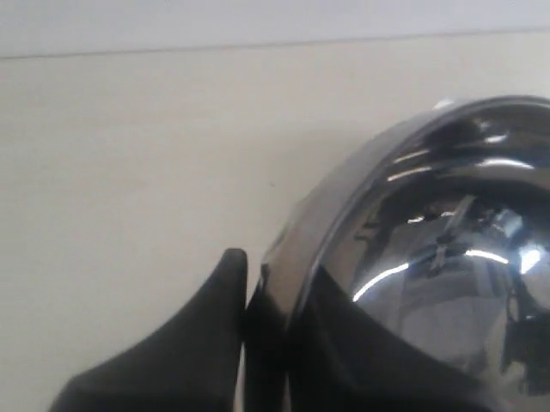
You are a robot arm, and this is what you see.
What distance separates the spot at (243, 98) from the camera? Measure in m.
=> Maybe 0.340 m.
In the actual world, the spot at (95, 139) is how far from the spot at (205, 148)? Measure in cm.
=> I'd say 7.4 cm.
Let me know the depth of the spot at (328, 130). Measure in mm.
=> Depth: 362 mm.
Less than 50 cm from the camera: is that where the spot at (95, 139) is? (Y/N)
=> Y
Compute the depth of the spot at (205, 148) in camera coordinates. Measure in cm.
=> I'd estimate 31.2 cm.
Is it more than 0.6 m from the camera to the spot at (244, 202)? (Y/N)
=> N
